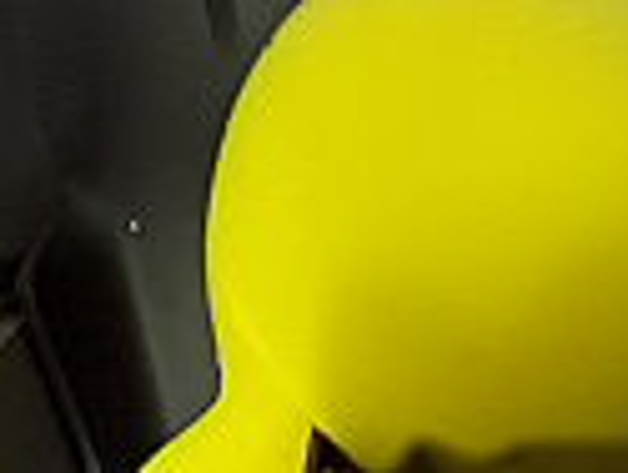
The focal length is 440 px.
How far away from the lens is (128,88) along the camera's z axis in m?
0.230

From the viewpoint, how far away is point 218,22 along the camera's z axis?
8.48 inches

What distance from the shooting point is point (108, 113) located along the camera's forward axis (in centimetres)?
23.5

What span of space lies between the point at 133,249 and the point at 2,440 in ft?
0.380

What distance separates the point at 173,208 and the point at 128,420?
0.135 meters

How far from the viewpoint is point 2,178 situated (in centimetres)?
29.0

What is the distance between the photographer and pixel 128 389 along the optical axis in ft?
0.866

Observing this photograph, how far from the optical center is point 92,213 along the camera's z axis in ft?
0.822

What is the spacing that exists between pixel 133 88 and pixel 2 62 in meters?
0.129

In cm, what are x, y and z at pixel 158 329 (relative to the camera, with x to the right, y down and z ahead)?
(-9.6, 5.7, 26.3)

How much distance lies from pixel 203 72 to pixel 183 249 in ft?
0.315

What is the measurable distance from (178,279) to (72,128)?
105 millimetres

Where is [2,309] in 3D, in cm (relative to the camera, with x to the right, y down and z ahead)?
(-16.8, 3.9, 22.4)

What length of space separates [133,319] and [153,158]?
10.0cm

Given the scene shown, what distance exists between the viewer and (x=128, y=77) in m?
0.229

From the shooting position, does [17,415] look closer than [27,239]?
Yes

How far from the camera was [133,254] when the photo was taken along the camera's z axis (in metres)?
0.255

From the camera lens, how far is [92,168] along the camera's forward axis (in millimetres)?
244

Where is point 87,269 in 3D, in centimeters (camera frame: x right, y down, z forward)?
(-13.5, 1.9, 25.3)
